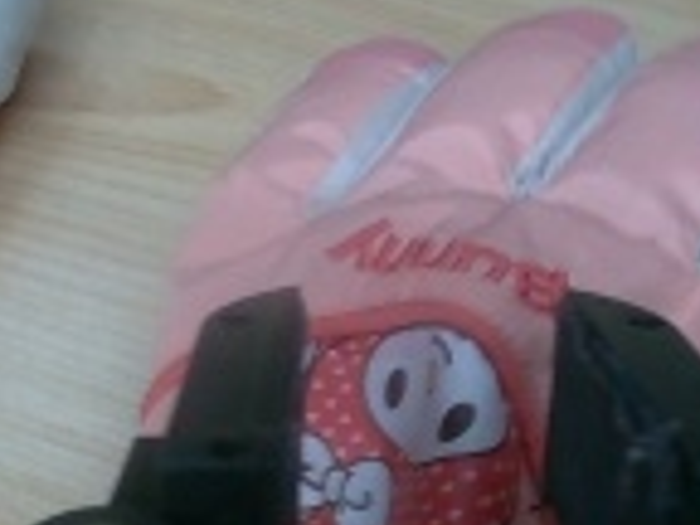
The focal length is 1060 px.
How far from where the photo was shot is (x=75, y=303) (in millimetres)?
180

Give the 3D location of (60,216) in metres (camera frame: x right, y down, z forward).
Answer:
(-0.052, -0.008, 0.190)

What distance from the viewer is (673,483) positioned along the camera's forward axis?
0.07m

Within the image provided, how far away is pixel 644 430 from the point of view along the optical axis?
0.263 feet

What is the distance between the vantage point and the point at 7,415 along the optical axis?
16.8 cm

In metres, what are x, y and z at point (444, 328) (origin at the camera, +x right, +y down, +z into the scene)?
(0.010, 0.007, 0.113)

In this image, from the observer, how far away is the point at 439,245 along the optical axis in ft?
0.41

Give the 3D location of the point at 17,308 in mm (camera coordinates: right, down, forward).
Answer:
(-57, 8, 179)

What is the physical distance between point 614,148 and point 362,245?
0.05 m

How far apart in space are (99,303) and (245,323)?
0.09 meters

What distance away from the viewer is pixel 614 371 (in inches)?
3.50

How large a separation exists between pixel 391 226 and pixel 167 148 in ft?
0.26

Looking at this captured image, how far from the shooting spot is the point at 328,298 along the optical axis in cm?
12.4

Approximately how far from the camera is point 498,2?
221 mm

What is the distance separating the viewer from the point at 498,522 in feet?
0.34

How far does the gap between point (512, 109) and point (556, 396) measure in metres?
0.07

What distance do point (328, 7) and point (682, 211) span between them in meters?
0.10
